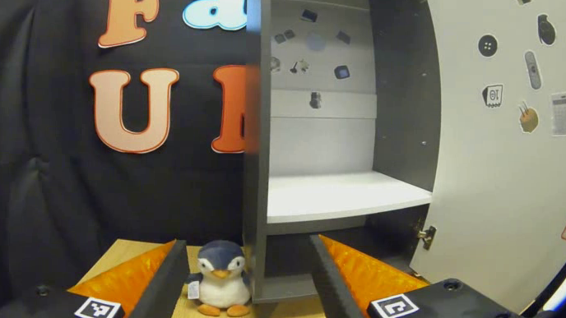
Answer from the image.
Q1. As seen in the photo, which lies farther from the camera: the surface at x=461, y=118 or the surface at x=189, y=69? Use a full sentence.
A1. Comparing how far the surface at x=461, y=118 and the surface at x=189, y=69 are from the camera, the farther is the surface at x=189, y=69.

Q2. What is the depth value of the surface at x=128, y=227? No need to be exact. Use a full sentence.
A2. The picture puts the surface at x=128, y=227 at a depth of 0.79 metres.

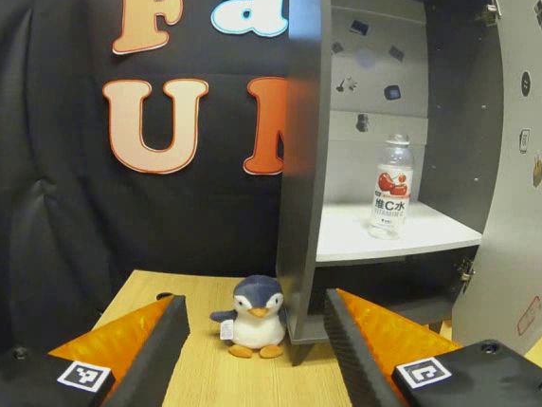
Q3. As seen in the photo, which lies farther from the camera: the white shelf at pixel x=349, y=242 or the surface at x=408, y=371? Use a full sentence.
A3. Comparing how far the white shelf at pixel x=349, y=242 and the surface at x=408, y=371 are from the camera, the farther is the white shelf at pixel x=349, y=242.

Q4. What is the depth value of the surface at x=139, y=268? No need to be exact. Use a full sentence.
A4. The picture puts the surface at x=139, y=268 at a depth of 0.94 metres.

